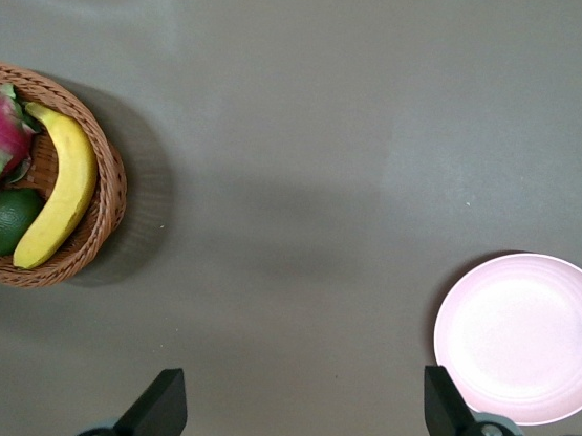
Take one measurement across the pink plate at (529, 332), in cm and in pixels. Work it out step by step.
Actual size ~ 19.6 cm
Edge pixels: (478, 267), (580, 409)
Size in the image = sqrt((580 - 478)**2 + (409 - 267)**2) = 175 px
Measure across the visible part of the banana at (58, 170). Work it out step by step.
Actual size ~ 16.6 cm
Edge pixels: (51, 255), (63, 114)
Size in the image = sqrt((63 - 51)**2 + (255 - 114)**2) = 142 px
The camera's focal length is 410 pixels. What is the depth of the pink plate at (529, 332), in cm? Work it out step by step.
Depth = focal length * actual size / size in the image = 410 * 19.6 / 175 = 45.9 cm
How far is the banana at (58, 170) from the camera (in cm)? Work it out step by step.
Depth = focal length * actual size / size in the image = 410 * 16.6 / 142 = 47.9 cm
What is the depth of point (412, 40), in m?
0.455
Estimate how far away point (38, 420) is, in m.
0.565
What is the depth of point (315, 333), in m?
0.502
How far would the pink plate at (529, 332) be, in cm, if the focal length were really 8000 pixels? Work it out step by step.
Depth = focal length * actual size / size in the image = 8000 * 19.6 / 175 = 896.0 cm
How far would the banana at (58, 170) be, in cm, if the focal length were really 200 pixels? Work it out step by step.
Depth = focal length * actual size / size in the image = 200 * 16.6 / 142 = 23.4 cm
